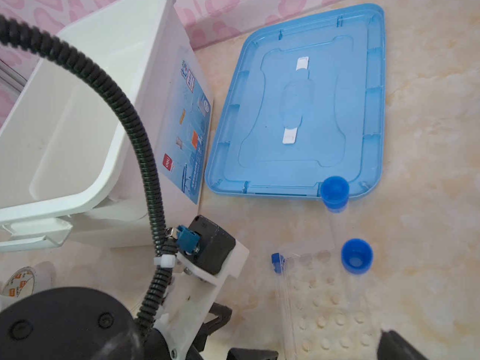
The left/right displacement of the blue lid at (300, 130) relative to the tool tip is 7.1 cm right.
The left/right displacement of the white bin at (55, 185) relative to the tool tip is 28.9 cm left.
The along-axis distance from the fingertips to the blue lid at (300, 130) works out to 31.1 cm.
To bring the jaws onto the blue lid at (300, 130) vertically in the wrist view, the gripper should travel 0.9 cm up.
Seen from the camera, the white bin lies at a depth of 37.1 cm.
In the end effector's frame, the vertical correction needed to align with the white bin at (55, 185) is 5.8 cm down.
